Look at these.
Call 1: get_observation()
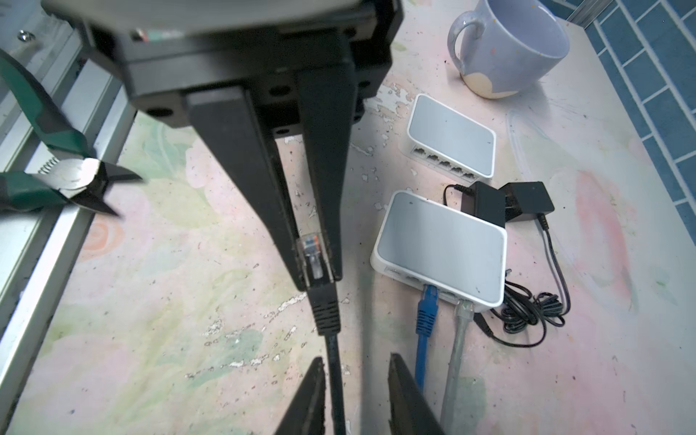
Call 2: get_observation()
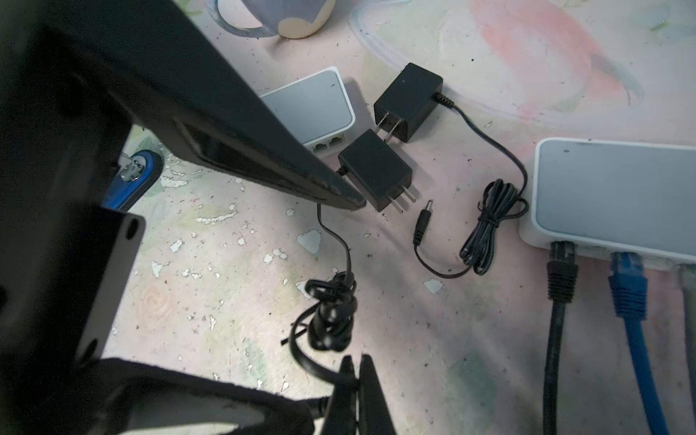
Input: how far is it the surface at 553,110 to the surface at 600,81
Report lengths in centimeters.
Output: 4.6 cm
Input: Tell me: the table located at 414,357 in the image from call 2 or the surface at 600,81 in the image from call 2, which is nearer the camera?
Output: the table located at 414,357 in the image from call 2
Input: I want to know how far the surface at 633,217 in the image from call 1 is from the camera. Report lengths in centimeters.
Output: 34.4 cm
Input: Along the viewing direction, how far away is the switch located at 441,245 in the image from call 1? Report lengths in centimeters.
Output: 20.2 cm
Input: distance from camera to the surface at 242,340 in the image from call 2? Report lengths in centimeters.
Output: 18.7 cm
